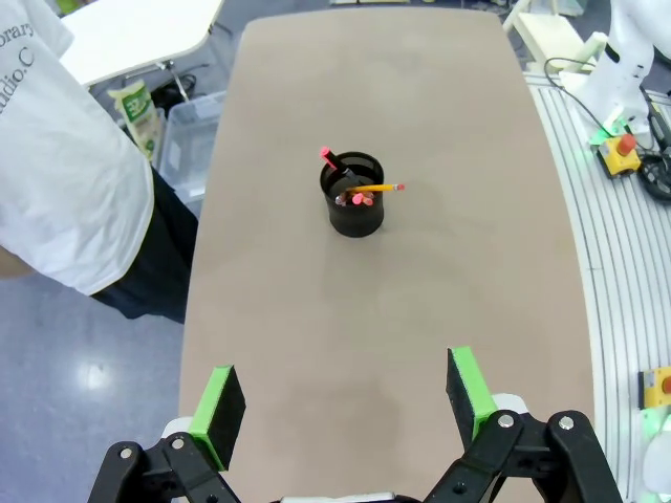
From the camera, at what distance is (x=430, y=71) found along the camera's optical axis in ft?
2.162

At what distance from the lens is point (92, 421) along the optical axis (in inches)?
55.41

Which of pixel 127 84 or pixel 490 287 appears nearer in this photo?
pixel 490 287

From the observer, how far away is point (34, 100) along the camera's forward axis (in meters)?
0.403

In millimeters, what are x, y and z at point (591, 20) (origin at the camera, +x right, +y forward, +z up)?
(1934, 2013, 1824)

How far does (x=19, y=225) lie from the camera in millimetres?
457

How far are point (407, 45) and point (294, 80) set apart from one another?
246mm

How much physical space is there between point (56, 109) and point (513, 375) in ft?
2.613

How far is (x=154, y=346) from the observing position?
150.7cm

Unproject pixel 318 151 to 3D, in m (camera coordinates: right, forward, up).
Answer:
(-0.034, 0.618, 0.180)

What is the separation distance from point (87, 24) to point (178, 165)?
852 millimetres

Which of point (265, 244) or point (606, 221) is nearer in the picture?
point (265, 244)

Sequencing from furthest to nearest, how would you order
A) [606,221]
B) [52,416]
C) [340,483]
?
[52,416] > [606,221] > [340,483]

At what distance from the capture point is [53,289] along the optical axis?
1.668m

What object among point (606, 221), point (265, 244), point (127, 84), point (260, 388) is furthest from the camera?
point (127, 84)

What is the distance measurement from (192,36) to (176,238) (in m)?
0.524

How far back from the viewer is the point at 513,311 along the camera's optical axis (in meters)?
0.496

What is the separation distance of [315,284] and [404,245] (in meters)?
0.140

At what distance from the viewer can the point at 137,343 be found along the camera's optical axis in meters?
1.519

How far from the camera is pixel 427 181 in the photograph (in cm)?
57.9

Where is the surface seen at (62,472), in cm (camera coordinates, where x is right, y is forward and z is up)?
(-138.6, 132.3, -106.9)

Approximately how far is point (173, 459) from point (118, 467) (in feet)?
0.060

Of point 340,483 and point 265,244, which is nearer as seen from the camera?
point 340,483
